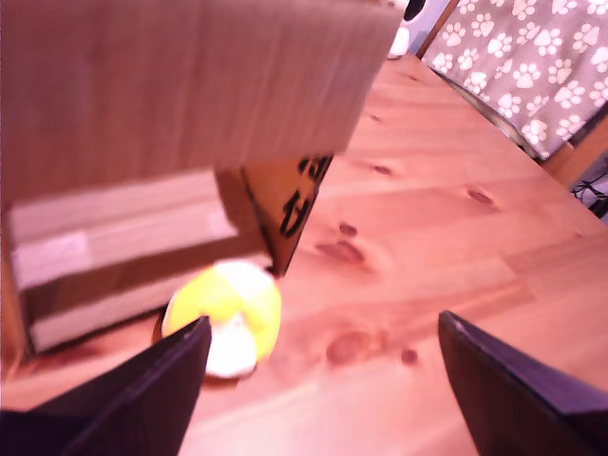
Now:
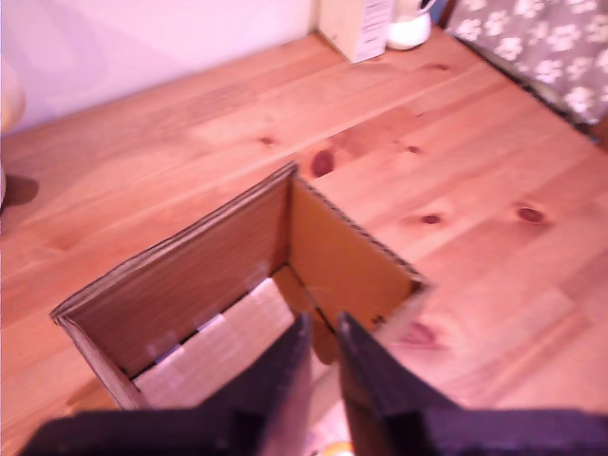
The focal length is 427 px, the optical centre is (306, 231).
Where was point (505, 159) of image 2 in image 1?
[462, 152]
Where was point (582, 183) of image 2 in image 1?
[532, 191]
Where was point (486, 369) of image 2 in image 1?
[417, 303]
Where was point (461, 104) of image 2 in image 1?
[426, 105]
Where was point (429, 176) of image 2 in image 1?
[387, 140]
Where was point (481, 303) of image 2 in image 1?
[420, 247]
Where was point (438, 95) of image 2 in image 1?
[406, 93]
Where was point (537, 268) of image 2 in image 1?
[482, 237]
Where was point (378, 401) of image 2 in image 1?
on the gripper
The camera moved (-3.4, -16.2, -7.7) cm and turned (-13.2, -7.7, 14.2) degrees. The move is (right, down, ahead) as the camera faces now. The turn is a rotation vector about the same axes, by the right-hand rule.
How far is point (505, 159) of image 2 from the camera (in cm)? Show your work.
Same point in image 1: (462, 152)
Lens distortion: small
With the camera's turn undone = (462, 152) rotated by (13.2, 7.7, -14.2) degrees = (506, -15)
Disparity in y = -15 - 159 = -174 px
Pixels from centre = -15 - 231 = -246 px
Depth = (focal length * move down - pixels from centre * move ahead) / disparity = (427 * (-16.2) - (-246) * (-7.7)) / (-174) = (-6917.4 - 1894.2) / (-174) = -8811.6 / (-174) = 50.6 cm
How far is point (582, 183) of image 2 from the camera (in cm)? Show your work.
Same point in image 1: (532, 191)
Lens distortion: small
With the camera's turn undone = (532, 191) rotated by (13.2, 7.7, -14.2) degrees = (597, 8)
Disparity in y = 8 - 183 = -175 px
Pixels from centre = 8 - 231 = -223 px
Depth = (focal length * move down - pixels from centre * move ahead) / disparity = (427 * (-16.2) - (-223) * (-7.7)) / (-175) = (-6917.4 - 1717.1) / (-175) = -8634.5 / (-175) = 49.3 cm
